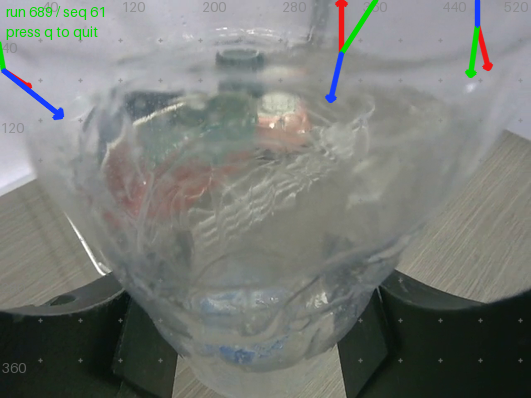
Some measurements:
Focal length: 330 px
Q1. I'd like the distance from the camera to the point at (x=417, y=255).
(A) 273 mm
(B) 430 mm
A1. B

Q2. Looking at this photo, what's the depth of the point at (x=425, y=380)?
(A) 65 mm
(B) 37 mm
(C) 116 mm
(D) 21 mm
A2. A

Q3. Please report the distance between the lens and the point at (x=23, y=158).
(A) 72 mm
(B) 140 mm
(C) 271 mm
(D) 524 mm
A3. D

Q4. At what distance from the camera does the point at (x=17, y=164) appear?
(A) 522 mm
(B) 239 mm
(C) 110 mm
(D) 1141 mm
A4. A

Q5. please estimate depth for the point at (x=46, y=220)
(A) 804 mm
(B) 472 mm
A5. B

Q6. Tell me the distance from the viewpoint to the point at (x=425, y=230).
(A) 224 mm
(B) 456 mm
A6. B

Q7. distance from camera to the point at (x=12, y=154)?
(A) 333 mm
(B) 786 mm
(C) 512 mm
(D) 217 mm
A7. C

